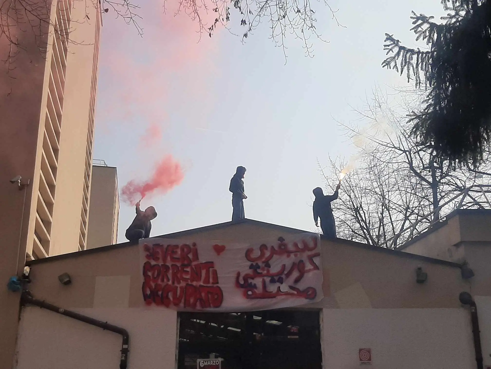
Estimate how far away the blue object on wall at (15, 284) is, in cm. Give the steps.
Edges: (14, 276), (14, 292)
Real size: about 27.9 cm
Size in pixels = 292 - 276 = 16 px
Focal length: about 500 px
Depth = focal length * real size / size in pixels = 500 * 27.9 / 16 = 871.9 cm
